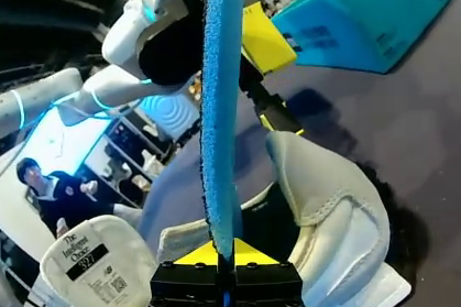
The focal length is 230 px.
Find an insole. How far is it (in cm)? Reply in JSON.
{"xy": [220, 81], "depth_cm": 6.9}
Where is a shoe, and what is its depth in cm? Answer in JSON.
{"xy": [333, 214], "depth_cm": 9.1}
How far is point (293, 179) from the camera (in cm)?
9.6
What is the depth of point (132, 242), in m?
0.143
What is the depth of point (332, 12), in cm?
25.0
